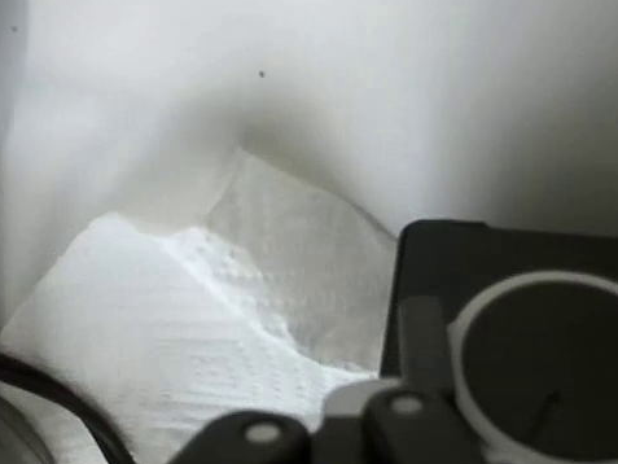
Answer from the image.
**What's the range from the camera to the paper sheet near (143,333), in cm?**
26.4 cm

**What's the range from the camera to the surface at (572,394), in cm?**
15.1 cm

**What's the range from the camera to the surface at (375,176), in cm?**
22.6 cm

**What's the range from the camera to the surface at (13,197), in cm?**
25.4 cm

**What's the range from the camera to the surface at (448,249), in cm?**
19.3 cm

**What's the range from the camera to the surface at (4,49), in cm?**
22.5 cm

